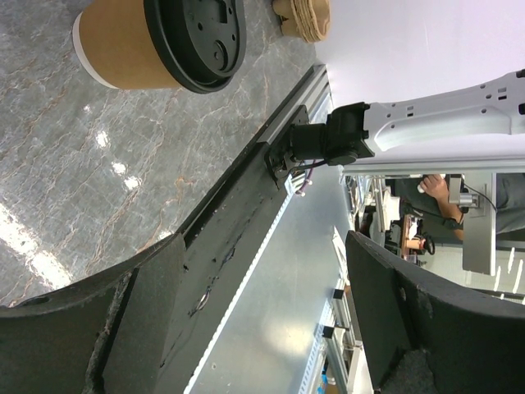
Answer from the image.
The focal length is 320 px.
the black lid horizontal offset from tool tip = 0.040 meters left
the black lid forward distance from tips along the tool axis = 0.119 meters
